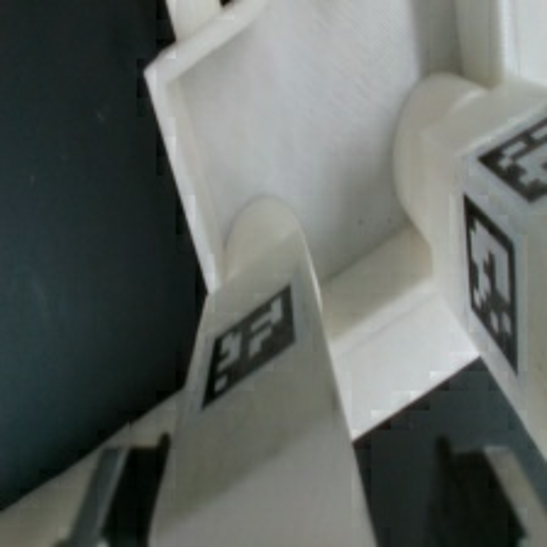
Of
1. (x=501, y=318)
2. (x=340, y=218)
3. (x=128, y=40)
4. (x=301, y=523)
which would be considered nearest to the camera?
(x=301, y=523)

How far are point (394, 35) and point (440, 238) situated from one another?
0.149ft

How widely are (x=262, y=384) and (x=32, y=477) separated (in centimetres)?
13.3

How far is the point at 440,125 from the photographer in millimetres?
116

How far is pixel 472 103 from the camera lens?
11.5 cm

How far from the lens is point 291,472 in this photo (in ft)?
0.211

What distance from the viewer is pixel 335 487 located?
0.209 ft

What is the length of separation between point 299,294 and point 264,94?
59 millimetres

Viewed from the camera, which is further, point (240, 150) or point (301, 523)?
point (240, 150)

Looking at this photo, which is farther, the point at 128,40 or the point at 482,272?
the point at 128,40

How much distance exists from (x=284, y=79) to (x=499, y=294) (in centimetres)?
7.7

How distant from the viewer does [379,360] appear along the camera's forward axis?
5.19 inches

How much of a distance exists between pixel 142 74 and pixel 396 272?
95 mm

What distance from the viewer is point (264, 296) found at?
96mm

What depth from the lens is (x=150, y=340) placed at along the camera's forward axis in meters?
0.151

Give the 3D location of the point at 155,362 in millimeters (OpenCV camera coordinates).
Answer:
(-49, 21, 154)

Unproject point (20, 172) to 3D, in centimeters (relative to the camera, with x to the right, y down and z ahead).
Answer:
(-8.8, -1.9, 13.2)

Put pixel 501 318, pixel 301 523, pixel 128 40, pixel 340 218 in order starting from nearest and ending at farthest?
pixel 301 523 < pixel 501 318 < pixel 128 40 < pixel 340 218

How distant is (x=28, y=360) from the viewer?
0.147 m

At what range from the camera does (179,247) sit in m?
0.144

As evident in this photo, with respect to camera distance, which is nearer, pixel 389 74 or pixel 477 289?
pixel 477 289

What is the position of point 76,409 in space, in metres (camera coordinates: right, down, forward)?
(-0.080, 0.031, 0.154)

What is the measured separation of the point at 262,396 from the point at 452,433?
0.138m
